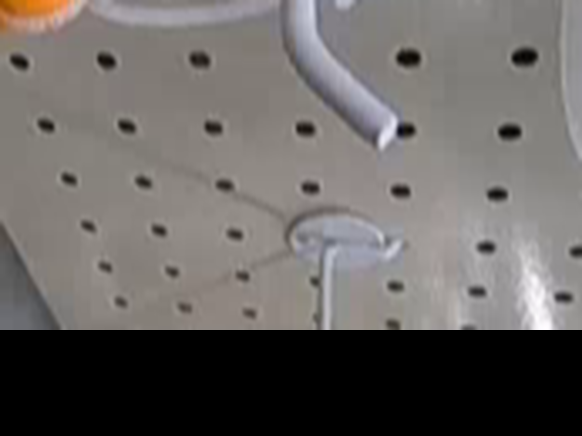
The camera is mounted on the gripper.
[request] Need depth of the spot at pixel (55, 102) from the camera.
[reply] Approximately 229 millimetres.
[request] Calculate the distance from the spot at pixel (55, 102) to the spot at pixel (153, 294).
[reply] Approximately 119 millimetres.
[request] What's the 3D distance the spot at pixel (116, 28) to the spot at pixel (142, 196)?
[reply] Approximately 80 millimetres.
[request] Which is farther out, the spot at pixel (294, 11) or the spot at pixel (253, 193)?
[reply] The spot at pixel (253, 193).
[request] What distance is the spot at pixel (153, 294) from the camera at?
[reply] Approximately 318 millimetres.
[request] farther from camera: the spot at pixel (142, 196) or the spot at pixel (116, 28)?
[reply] The spot at pixel (142, 196).
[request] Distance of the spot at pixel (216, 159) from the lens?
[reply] Approximately 244 millimetres.
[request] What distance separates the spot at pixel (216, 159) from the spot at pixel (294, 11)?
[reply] Approximately 160 millimetres.
